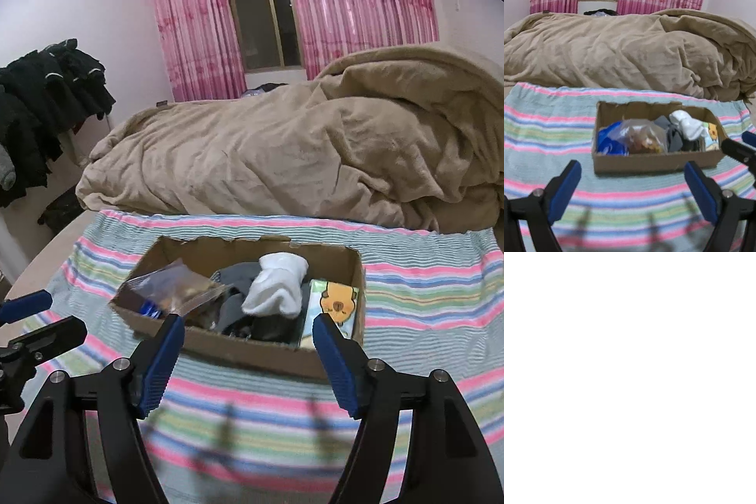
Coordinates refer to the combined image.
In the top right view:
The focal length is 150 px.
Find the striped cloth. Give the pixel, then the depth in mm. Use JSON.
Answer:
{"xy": [535, 141], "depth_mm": 272}

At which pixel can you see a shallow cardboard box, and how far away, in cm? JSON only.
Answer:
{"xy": [652, 161], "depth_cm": 21.9}

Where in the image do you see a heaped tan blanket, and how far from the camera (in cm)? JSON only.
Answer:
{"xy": [632, 55], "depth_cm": 39.5}

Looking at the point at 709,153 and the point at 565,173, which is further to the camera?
the point at 709,153

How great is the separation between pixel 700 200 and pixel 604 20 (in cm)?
71.8

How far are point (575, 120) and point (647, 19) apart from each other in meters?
0.52

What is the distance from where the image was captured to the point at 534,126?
0.29 m

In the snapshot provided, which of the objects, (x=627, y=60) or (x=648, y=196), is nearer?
(x=648, y=196)

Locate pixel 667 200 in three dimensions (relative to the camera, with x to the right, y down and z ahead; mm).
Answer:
(62, 125, 221)

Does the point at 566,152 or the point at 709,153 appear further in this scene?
the point at 566,152

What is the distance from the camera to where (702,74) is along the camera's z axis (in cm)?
43.5

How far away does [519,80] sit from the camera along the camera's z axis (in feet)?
1.30

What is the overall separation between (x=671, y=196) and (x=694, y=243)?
0.327ft

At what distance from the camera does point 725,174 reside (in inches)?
10.60

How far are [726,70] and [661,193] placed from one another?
471 mm

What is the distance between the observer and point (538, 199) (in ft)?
0.22

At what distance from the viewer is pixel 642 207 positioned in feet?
0.69

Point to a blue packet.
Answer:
(608, 141)

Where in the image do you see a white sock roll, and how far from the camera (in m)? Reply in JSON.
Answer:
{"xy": [688, 124], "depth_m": 0.250}

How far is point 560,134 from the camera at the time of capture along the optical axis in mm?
298

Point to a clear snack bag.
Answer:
(642,134)

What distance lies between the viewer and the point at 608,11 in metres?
0.93

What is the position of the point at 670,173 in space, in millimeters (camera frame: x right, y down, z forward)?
(74, 87, 256)
